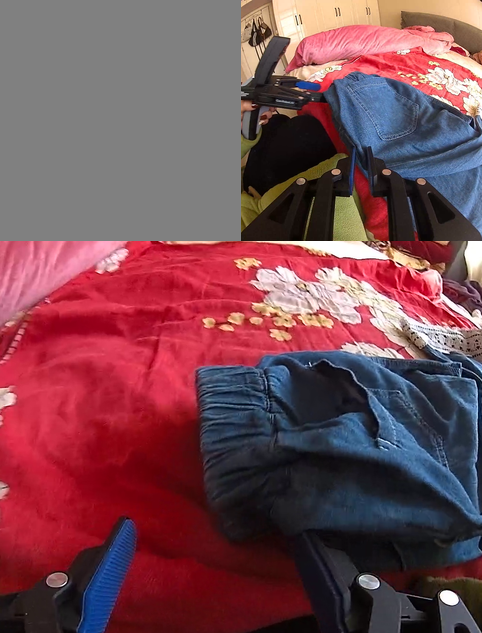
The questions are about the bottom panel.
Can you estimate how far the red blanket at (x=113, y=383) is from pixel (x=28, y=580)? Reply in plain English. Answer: I get 15.8 cm.
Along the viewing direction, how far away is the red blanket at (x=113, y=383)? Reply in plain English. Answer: Roughly 21.6 cm from the viewpoint.
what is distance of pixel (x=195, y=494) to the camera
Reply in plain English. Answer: 16.3 cm from the camera.
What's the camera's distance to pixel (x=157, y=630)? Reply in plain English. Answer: 11.0 cm or so.
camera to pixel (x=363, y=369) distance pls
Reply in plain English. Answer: It's roughly 22.0 cm from the lens.
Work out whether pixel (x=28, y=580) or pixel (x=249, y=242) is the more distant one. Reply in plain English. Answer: Pixel (x=249, y=242) is farther.
